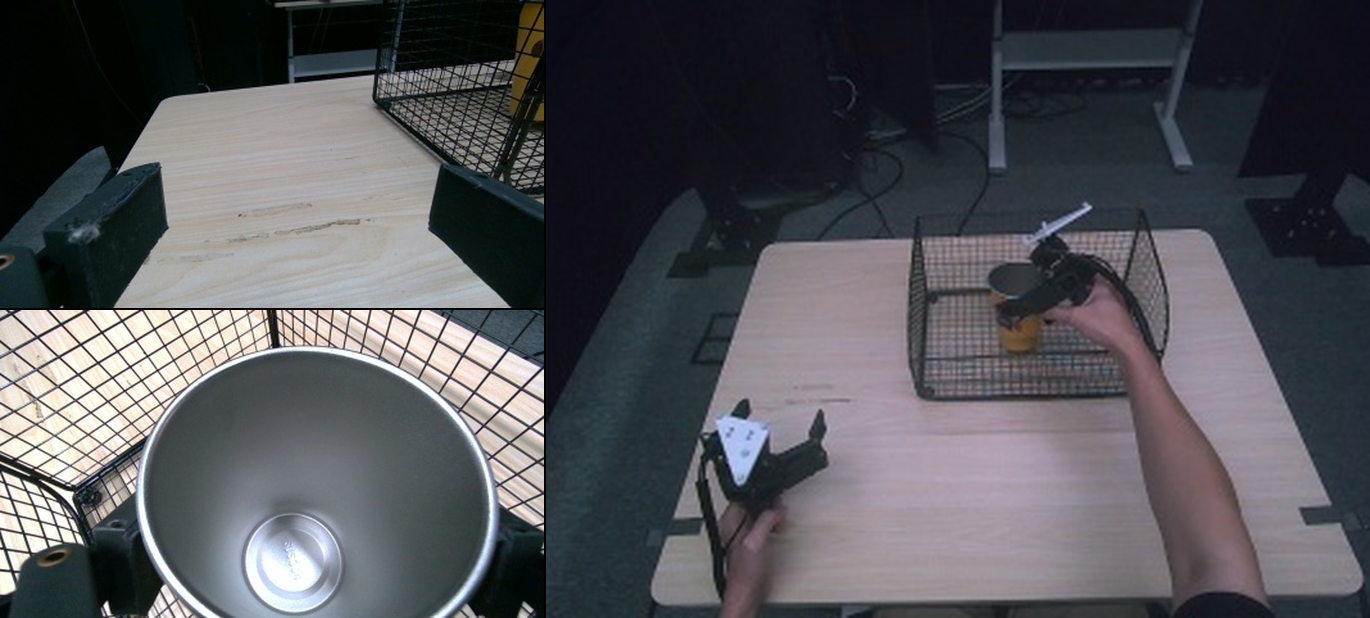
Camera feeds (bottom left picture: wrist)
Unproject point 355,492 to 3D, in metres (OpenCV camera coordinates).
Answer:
(0.032, 0.011, 0.108)

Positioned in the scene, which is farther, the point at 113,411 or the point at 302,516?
the point at 113,411

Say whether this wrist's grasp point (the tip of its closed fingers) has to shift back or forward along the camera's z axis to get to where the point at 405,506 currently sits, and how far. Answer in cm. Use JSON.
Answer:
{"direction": "back", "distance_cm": 2.3}

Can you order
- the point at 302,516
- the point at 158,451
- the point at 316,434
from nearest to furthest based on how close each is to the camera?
the point at 158,451
the point at 316,434
the point at 302,516

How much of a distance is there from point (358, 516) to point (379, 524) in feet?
0.035

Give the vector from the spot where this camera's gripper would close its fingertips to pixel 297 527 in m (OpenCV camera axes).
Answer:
(0.004, 0.024, 0.020)

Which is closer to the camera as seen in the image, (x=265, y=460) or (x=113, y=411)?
(x=265, y=460)

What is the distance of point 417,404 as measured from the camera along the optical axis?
0.077 metres

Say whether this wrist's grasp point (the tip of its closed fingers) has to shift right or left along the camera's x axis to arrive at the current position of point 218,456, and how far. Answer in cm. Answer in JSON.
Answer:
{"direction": "left", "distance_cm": 2.7}

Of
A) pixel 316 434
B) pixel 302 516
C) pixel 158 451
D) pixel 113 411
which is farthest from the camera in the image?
pixel 113 411

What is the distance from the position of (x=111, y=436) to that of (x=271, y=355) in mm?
211

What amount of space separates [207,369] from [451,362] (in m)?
0.212

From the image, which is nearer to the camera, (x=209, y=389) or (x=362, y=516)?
(x=209, y=389)

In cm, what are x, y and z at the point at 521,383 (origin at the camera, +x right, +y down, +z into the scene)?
(19.1, -6.1, 21.2)

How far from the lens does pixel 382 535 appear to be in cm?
9.8

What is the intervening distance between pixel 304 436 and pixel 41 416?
0.902 ft

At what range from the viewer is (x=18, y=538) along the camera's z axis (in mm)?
206

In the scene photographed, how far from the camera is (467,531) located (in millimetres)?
64

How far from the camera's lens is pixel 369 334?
249 mm

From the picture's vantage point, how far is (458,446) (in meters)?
0.070

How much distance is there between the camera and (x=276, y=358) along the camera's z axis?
0.268 feet

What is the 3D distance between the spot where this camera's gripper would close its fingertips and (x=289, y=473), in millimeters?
6

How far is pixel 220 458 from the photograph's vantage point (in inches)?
3.74

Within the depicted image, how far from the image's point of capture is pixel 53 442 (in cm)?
24.3

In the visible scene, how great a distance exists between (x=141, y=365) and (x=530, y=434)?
0.328 metres

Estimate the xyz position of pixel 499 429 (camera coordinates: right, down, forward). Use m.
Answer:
(0.165, -0.024, 0.200)
